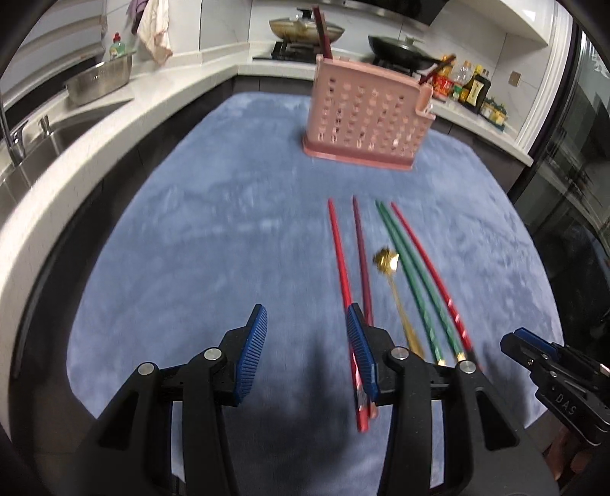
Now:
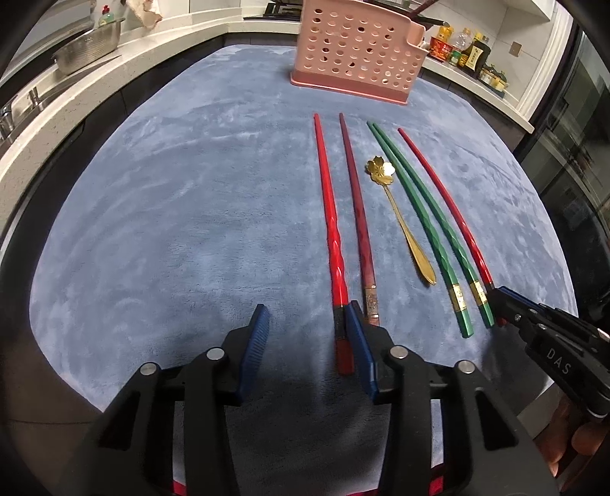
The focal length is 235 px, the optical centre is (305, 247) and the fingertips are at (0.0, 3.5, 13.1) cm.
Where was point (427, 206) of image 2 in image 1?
[424, 291]
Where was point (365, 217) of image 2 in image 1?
[371, 309]
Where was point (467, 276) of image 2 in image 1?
[453, 349]
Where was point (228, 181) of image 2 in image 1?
[256, 278]
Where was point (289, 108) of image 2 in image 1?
[304, 190]
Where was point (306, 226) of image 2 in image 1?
[324, 321]
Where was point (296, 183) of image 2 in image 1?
[314, 279]
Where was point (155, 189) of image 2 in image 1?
[191, 279]
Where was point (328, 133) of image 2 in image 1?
[341, 221]
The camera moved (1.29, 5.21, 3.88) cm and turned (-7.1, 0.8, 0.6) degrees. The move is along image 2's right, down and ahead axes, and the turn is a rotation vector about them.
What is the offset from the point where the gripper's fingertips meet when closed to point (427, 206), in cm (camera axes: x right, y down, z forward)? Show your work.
Match in image 1: (424, 291)
Lens distortion: too large to triangulate
Depth by eye ≈ 18.5 cm
Right of the camera ≈ 10.7 cm
Down from the camera ≈ -3.6 cm
Offset = (right, down, depth) − fingertips = (10.7, -3.6, 18.5) − (0.0, 3.5, 13.1) = (10.7, -7.1, 5.4) cm
Between the fingers? no
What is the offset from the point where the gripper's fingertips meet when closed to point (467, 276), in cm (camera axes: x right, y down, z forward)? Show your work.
Match in image 1: (453, 349)
Lens distortion: too large to triangulate
Depth by eye ≈ 15.2 cm
Right of the camera ≈ 12.8 cm
Down from the camera ≈ 2.2 cm
Offset = (right, down, depth) − fingertips = (12.8, 2.2, 15.2) − (0.0, 3.5, 13.1) = (12.8, -1.3, 2.1) cm
Between the fingers? no
